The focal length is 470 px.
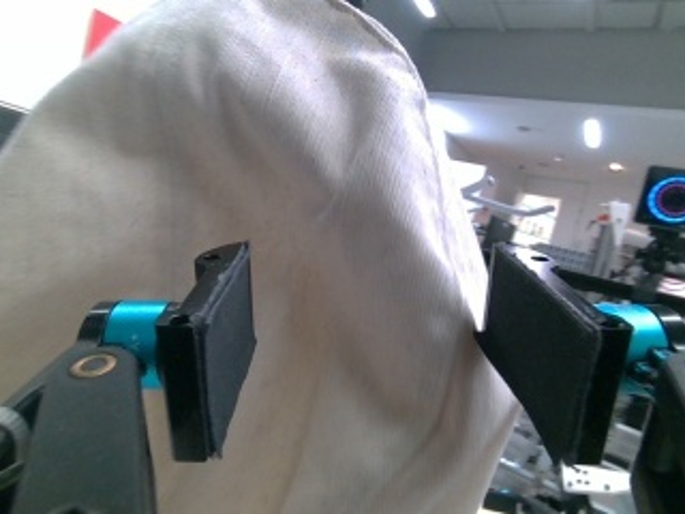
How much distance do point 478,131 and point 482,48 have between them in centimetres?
107.0

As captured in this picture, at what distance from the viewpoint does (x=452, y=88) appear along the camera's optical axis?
5443 millimetres

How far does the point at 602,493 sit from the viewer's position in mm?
477

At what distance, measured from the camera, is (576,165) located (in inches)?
229.83

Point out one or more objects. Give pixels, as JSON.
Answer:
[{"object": "bag", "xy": [300, 161]}]

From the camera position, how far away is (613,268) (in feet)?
6.80

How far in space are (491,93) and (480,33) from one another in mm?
721

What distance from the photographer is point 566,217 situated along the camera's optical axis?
5863 millimetres

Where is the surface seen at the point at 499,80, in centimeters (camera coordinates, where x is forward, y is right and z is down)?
(522.7, 175.0, -197.1)

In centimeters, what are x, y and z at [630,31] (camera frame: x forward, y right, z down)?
(472.7, 288.2, -226.6)

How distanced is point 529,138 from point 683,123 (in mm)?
1580

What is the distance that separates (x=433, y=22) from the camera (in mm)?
5513

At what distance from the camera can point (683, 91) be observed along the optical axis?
14.879 ft

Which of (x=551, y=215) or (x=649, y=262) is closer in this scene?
(x=649, y=262)

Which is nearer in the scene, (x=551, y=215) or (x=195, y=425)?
(x=195, y=425)

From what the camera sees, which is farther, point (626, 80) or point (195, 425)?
point (626, 80)

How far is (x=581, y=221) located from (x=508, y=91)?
74.47 inches

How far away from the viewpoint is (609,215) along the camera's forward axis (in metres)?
2.11
